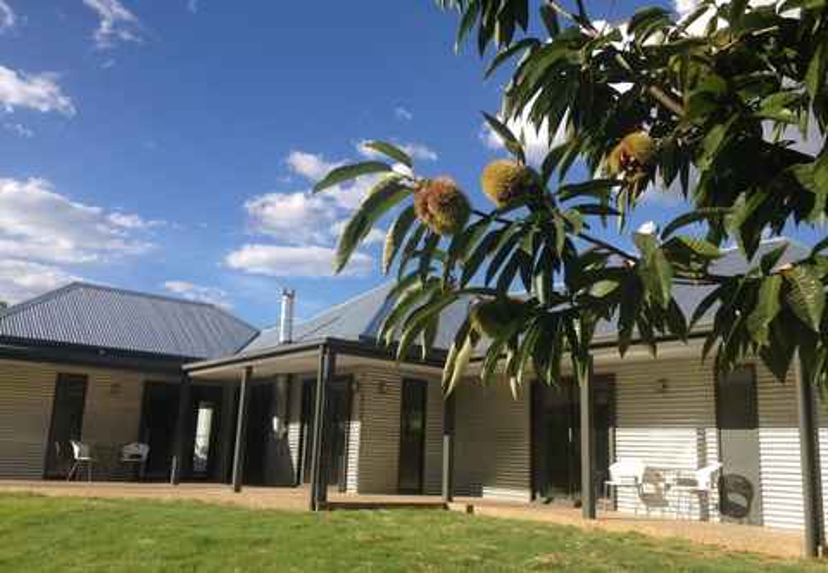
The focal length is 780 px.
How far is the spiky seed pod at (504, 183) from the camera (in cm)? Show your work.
Edges: (480, 181), (534, 181)
Physical size ≈ 10.7 cm
Apparent size = 534 - 480 = 54 px
Depth = focal length * physical size / apparent size = 780 * 10.7 / 54 = 154.6 cm
